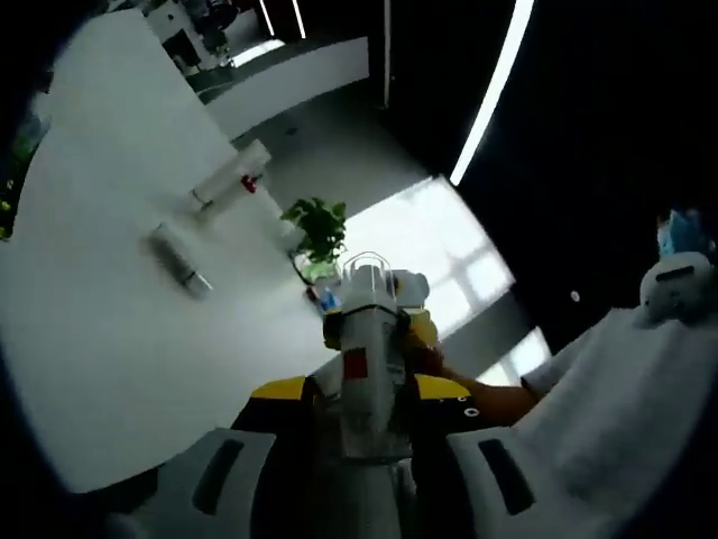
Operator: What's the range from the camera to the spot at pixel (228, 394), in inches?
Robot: 9.0in
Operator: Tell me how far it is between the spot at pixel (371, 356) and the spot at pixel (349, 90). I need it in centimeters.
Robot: 436.1cm
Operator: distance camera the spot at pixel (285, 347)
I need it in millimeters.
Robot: 497mm
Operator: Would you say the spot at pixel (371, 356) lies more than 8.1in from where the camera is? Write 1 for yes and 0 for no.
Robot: 0
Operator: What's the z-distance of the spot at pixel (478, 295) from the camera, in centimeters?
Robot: 255.7cm
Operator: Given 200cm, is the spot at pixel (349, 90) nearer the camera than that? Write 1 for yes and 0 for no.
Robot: 0
